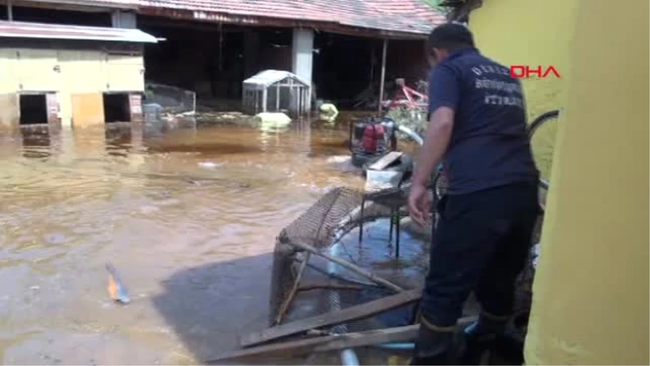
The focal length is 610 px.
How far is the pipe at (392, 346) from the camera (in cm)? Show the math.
Edge pixels: (376, 346), (414, 346)
Real size ≈ 21.5 cm
Size in the image = 414 - 376 = 38 px
Depth = focal length · real size / size in the image = 610 · 21.5 / 38 = 345.1 cm
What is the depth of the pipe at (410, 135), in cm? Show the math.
Edge pixels: (398, 125), (423, 142)
Real size ≈ 29.8 cm
Size in the image = √((423 - 398)² + (142 - 125)²) = 30 px
Depth = focal length · real size / size in the image = 610 · 29.8 / 30 = 605.9 cm
